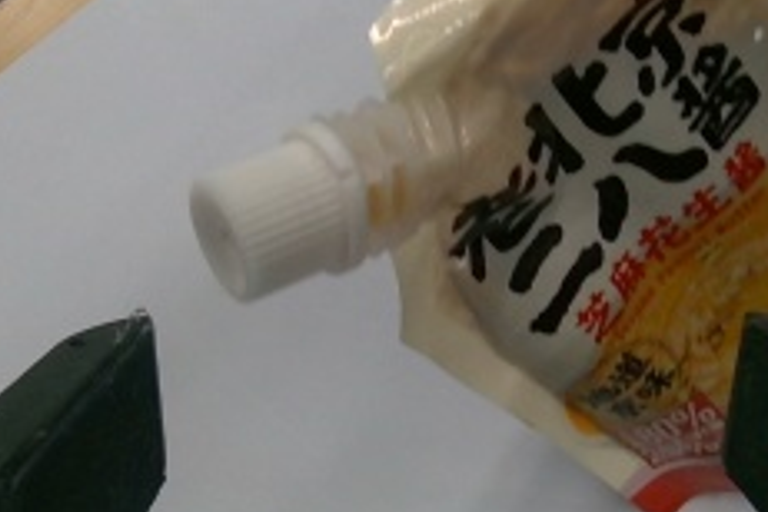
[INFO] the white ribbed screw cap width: 2.2 cm
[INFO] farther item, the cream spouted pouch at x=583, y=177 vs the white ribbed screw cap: the cream spouted pouch
